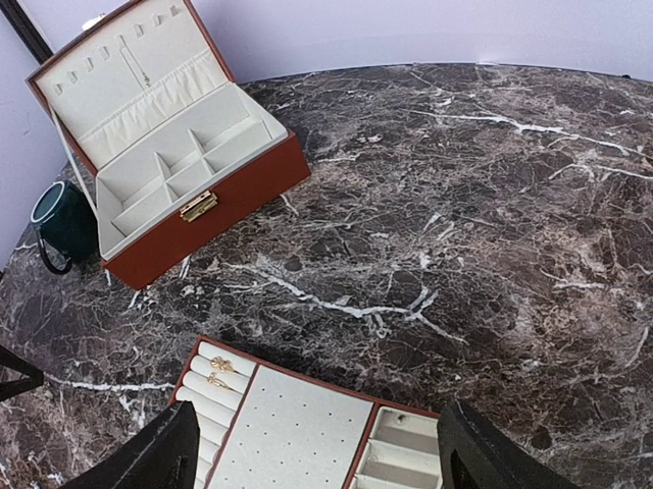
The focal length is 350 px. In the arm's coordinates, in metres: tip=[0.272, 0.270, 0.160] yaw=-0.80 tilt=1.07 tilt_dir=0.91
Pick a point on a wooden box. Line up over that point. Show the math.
Wooden box: pixel (166, 134)
Spot straight below the gripper: (368, 440)
Offset right in the image ≈ -0.229 m
Offset up in the image ≈ 0.347 m
Image right, in the arm's axes = (cos(yaw), sin(yaw)) = (cos(-0.80), sin(-0.80)) = (0.697, -0.717)
Image up, in the arm's axes = (-sin(yaw), cos(yaw)) = (0.717, 0.697)
Move = offset right × image right + offset up × image up = -0.229 × (0.697, -0.717) + 0.347 × (0.717, 0.697) = (0.089, 0.406) m
Goal = tip + move = (0.272, 0.270) + (0.089, 0.406) = (0.361, 0.676) m
Length of the move = √(0.089² + 0.406²) = 0.416 m
Lined up already (within 0.02 m)? 0.416 ≥ 0.02, so no
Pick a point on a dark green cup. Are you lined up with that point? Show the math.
Dark green cup: pixel (64, 223)
Spot straight below the gripper: (368, 440)
Offset right in the image ≈ -0.353 m
Offset up in the image ≈ 0.220 m
Image right, in the arm's axes = (cos(yaw), sin(yaw)) = (cos(-0.80), sin(-0.80)) = (0.697, -0.717)
Image up, in the arm's axes = (-sin(yaw), cos(yaw)) = (0.717, 0.697)
Move = offset right × image right + offset up × image up = -0.353 × (0.697, -0.717) + 0.220 × (0.717, 0.697) = (-0.088, 0.406) m
Goal = tip + move = (0.272, 0.270) + (-0.088, 0.406) = (0.184, 0.676) m
Length of the move = √((-0.088)² + 0.406²) = 0.415 m
Lined up (within 0.02 m)? 0.415 ≥ 0.02, so no
